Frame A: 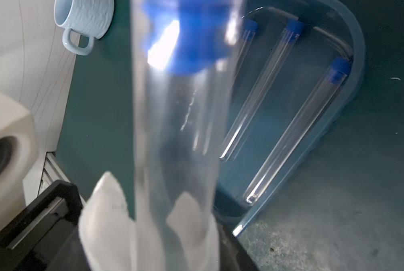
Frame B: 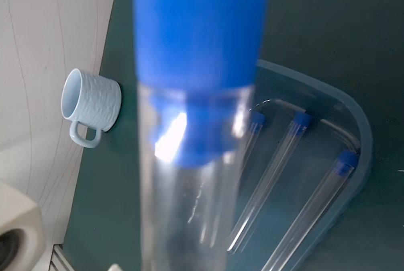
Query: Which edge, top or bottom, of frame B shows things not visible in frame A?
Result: Top.
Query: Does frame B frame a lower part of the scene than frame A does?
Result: No.
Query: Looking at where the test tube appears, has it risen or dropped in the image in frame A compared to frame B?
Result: Risen.
